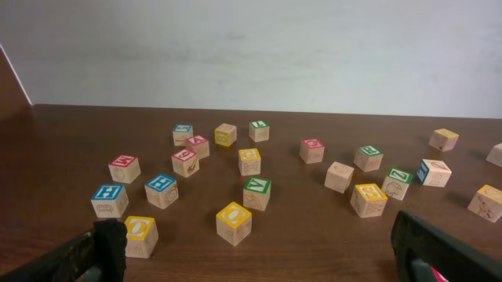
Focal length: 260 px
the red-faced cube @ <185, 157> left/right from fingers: left 101 mm
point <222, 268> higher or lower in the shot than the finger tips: lower
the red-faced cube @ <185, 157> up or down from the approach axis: down
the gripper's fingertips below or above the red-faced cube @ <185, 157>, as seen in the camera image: below
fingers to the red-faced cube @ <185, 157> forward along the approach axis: 273 mm
